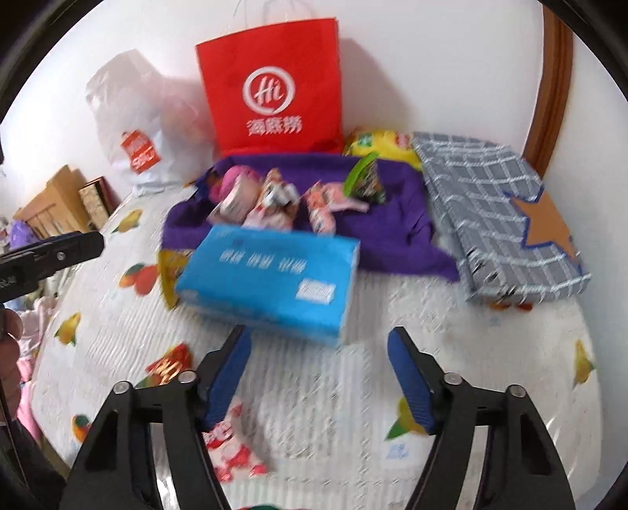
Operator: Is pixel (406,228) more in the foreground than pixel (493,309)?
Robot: no
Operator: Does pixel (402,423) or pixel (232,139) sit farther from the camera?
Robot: pixel (232,139)
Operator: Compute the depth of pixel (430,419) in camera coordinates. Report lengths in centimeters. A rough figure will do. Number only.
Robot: 6
